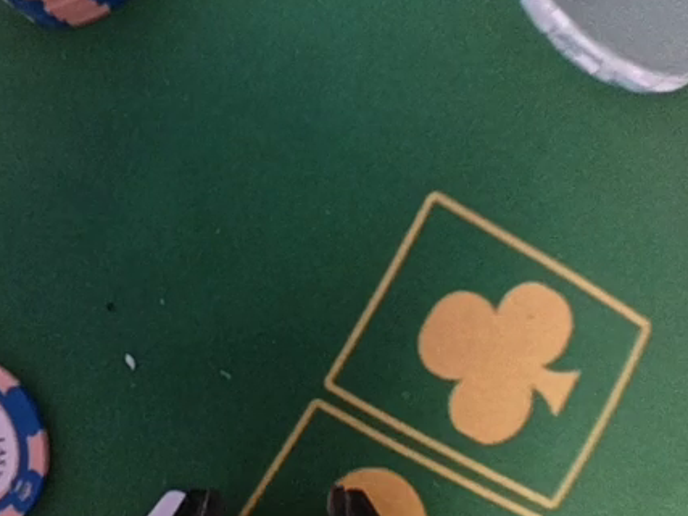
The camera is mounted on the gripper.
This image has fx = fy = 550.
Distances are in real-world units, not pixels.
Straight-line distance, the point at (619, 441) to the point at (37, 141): 13.9 centimetres.
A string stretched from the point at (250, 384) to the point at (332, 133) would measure 5.1 centimetres.
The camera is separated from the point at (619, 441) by 10.2 centimetres.
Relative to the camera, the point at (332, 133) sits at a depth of 10.6 centimetres.
